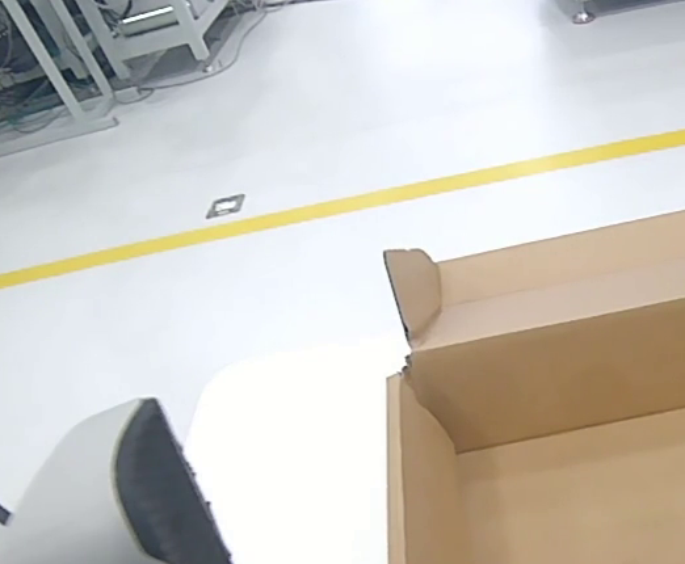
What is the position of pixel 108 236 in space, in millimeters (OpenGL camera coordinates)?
(-856, 150, -2644)

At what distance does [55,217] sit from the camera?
295.1 cm

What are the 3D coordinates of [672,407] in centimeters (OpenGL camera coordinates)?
(17.8, -6.4, -31.3)

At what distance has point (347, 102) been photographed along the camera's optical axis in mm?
2979

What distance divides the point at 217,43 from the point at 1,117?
1.292 m

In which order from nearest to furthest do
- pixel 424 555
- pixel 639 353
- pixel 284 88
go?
pixel 424 555, pixel 639 353, pixel 284 88

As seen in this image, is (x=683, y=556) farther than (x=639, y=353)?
No

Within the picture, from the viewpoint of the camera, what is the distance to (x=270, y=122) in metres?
3.058

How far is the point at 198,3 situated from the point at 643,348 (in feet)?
13.223

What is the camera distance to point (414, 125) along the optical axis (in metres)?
2.604

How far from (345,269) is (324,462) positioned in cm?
157.8

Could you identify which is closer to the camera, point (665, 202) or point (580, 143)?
point (665, 202)

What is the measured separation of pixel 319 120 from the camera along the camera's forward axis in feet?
9.539

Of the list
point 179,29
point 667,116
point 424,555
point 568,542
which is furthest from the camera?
point 179,29

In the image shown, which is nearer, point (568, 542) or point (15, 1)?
point (568, 542)

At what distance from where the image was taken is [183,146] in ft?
10.290

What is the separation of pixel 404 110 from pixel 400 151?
1.129ft

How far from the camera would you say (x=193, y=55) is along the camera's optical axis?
4.058 metres

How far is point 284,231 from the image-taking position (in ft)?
7.401

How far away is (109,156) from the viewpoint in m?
3.323

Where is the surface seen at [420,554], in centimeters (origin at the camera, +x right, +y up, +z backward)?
(2.8, -10.6, -23.4)

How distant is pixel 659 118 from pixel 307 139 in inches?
53.88

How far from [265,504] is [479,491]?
5.10 inches
